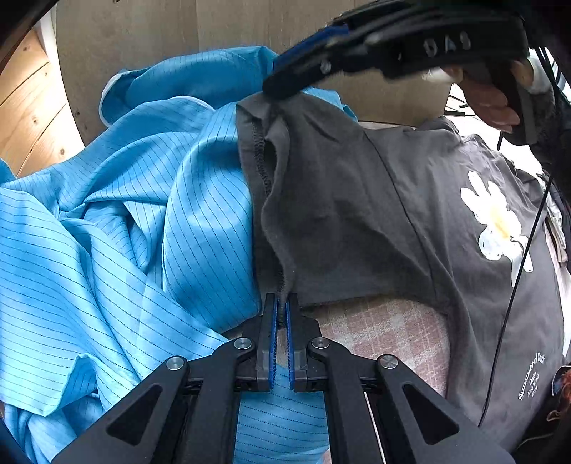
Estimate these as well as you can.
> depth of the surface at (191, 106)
~0.132 meters
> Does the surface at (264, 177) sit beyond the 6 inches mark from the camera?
no
